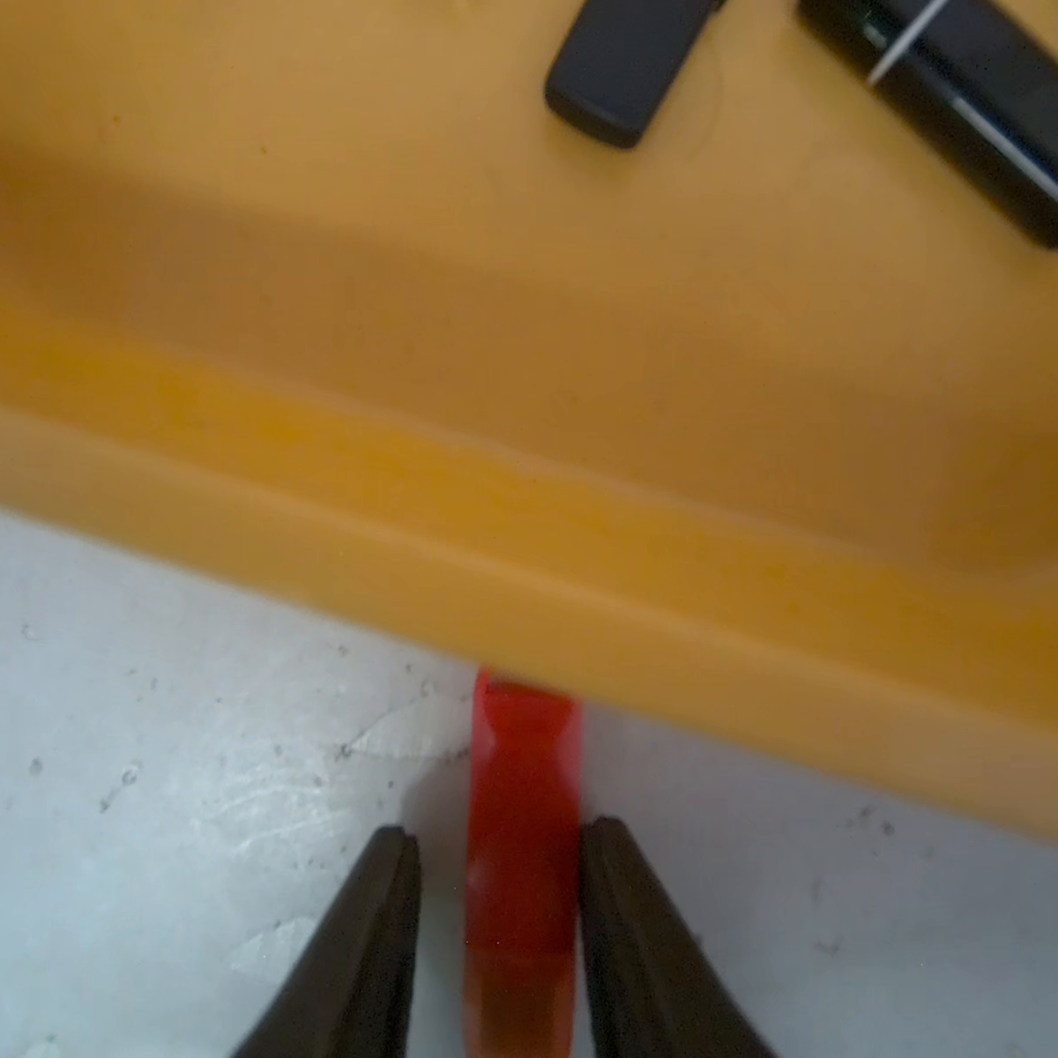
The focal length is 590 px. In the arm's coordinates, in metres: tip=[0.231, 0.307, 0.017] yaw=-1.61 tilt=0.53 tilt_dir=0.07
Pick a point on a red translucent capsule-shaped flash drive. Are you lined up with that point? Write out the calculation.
Red translucent capsule-shaped flash drive: pixel (523, 802)
Where the gripper would land: (496, 858)
Gap right in the image ≈ 0.005 m
Gap up in the image ≈ 0.012 m
Image right, in the arm's axes = (cos(yaw), sin(yaw)) = (cos(-1.61), sin(-1.61)) = (-0.039, -0.999)
Image up, in the arm's axes = (-sin(yaw), cos(yaw)) = (0.999, -0.039)
Move = gap right × image right + gap up × image up = 0.005 × (-0.039, -0.999) + 0.012 × (0.999, -0.039) = (0.012, -0.005) m
Goal = tip + move = (0.231, 0.307) + (0.012, -0.005) = (0.243, 0.302) m
Length of the move = √(0.012² + (-0.005)²) = 0.013 m
Lined up (within 0.02 m)? 0.013 < 0.02, so yes
